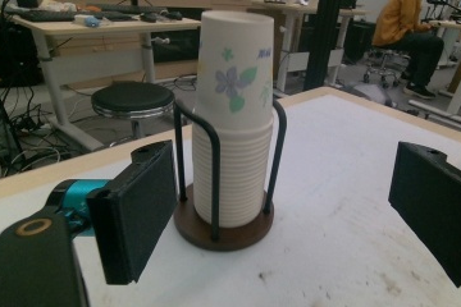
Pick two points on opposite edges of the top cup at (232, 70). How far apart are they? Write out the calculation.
Real size ~ 5.6 cm
Edge pixels: (197, 68), (271, 73)
Size in the image = sqrt((271 - 197)**2 + (73 - 68)**2) = 74 px
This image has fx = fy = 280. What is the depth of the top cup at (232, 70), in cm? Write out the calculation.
Distance = focal length * real size / size in the image = 280 * 5.6 / 74 = 21.2 cm
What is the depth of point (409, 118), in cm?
64.6
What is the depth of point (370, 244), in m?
0.288
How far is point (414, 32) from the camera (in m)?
2.713
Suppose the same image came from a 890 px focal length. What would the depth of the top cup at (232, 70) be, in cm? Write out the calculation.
Distance = focal length * real size / size in the image = 890 * 5.6 / 74 = 67.4 cm
